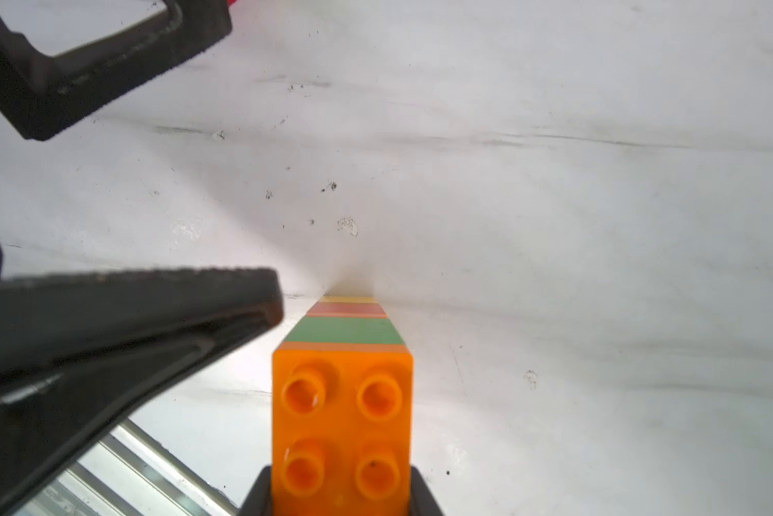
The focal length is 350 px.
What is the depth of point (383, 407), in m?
0.08
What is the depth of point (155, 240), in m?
0.21
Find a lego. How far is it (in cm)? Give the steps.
Location: (341, 408)
Edges: (272, 456), (409, 458)
Apparent size = sqrt((409 - 272)^2 + (458 - 456)^2) = 137 px
Actual size: about 3.1 cm
Depth = focal length * actual size / apparent size = 350 * 3.1 / 137 = 7.9 cm
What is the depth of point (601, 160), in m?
0.20
